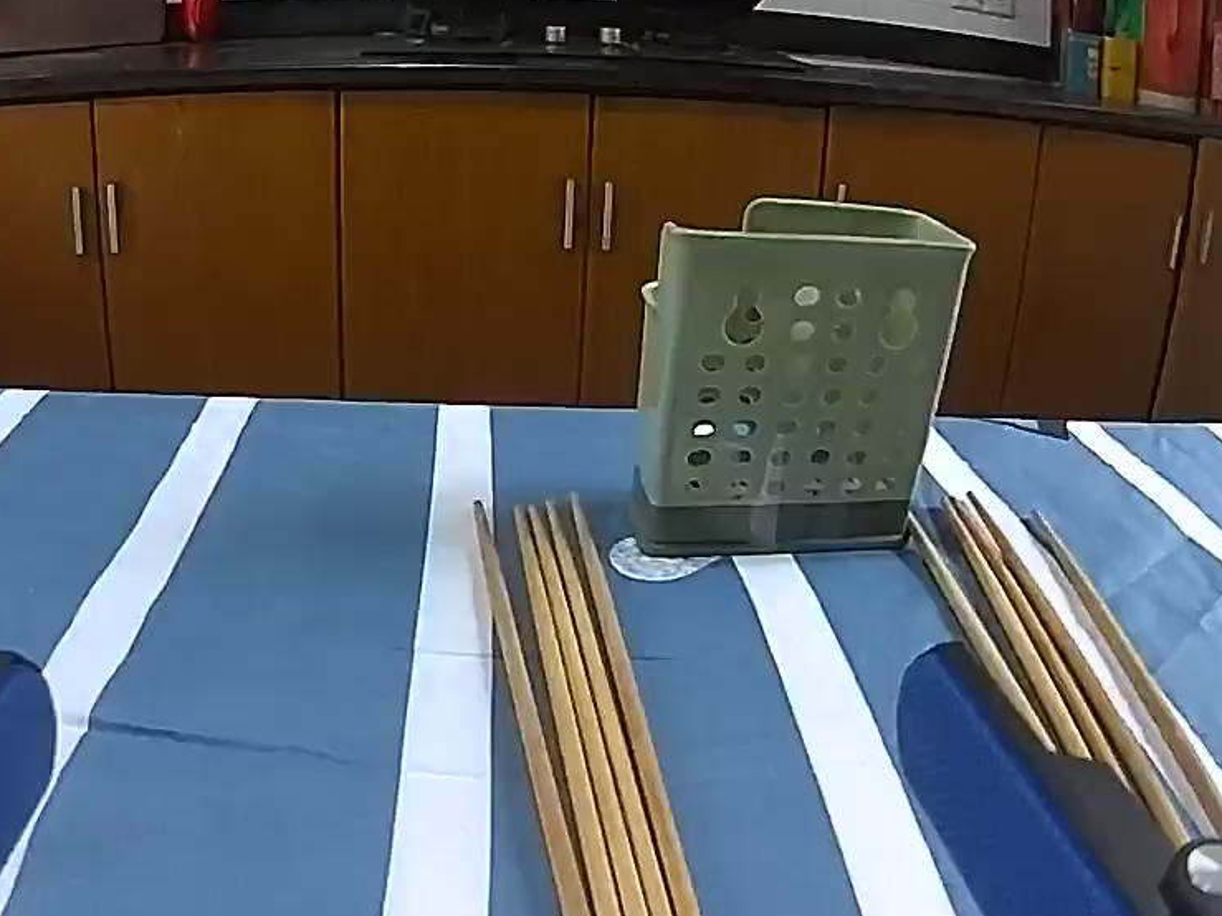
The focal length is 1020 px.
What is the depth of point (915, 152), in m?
1.509
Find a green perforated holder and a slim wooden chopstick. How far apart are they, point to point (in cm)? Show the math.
Green perforated holder: pixel (794, 341), depth ≈ 39.1 cm
Slim wooden chopstick: pixel (490, 572), depth ≈ 40.3 cm
Gap across the image ≈ 15.2 cm
Depth gap = 40.3 - 39.1 = 1.2 cm
Distance = √(gap across the image² + depth gap²) = √(15.2² + 1.2²) = 15.2 cm
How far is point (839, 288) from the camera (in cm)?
38.3
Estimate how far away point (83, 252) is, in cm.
149.2
